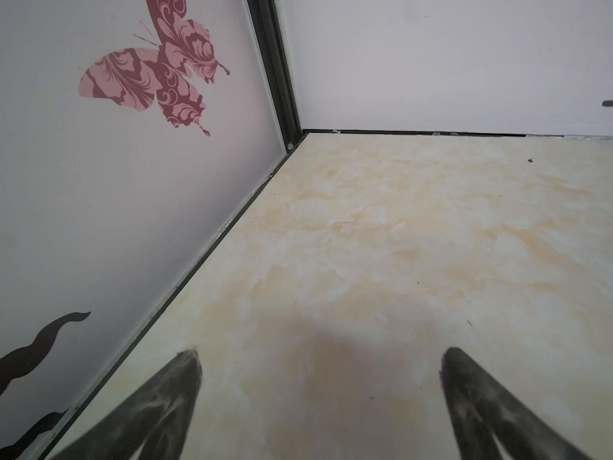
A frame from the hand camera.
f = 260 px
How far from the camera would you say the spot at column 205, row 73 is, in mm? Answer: Somewhere near 338mm.
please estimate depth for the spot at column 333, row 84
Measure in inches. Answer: Estimated at 17.0in.
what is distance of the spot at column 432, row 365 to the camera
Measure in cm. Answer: Approximately 17.8cm.
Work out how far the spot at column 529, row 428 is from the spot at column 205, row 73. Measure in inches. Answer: Somewhere around 16.2in.
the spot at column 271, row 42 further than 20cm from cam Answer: yep
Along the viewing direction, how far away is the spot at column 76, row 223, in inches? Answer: Roughly 9.6in from the viewpoint.
